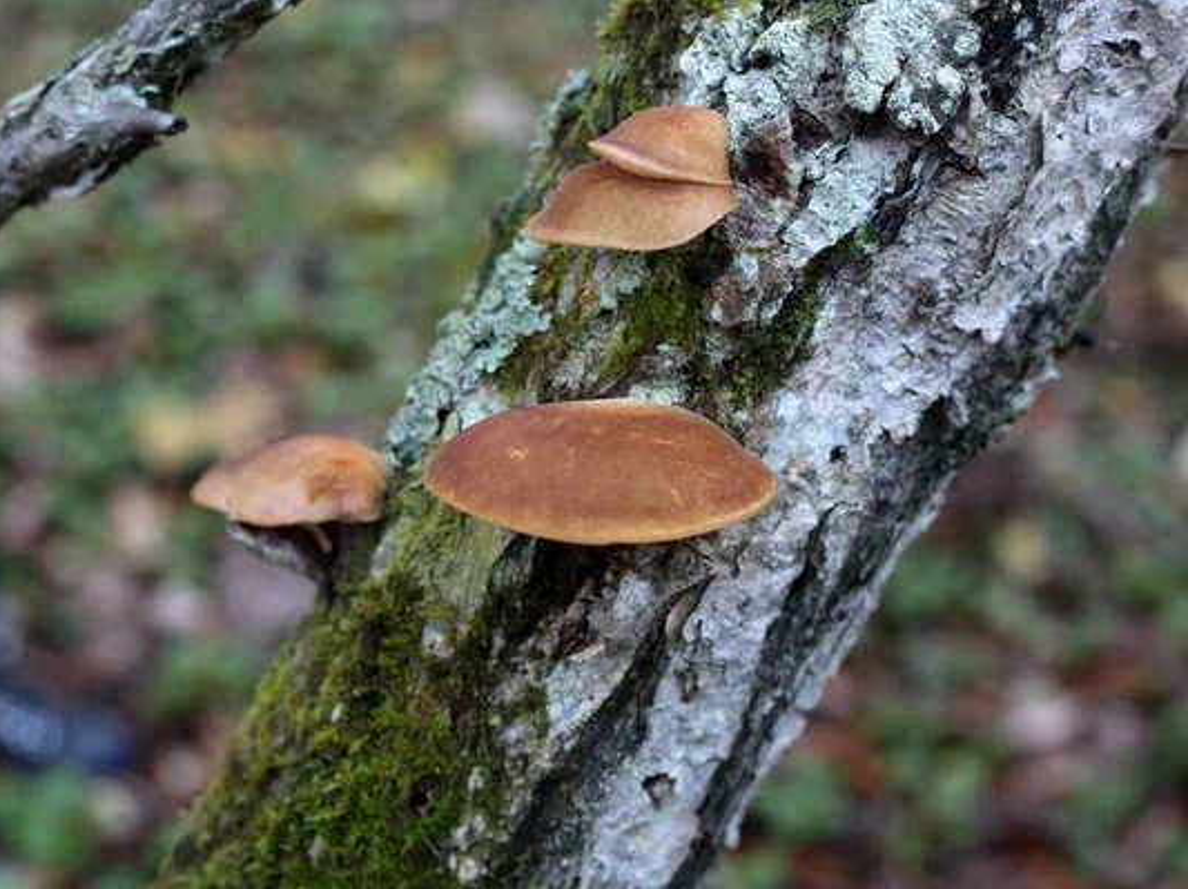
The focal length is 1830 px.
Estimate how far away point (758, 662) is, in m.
0.472
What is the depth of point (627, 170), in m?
0.460
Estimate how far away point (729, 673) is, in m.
0.469
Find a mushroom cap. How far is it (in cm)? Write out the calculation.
Location: (602, 471)
Opposite edges: (429, 466), (776, 480)
Size in pixels = √((776 − 429)² + (480 − 466)²) = 347 px
Physical size ≈ 8.3 cm
Depth = focal length × physical size ÷ size in pixels = 1830 × 8.3 ÷ 347 = 43.8 cm
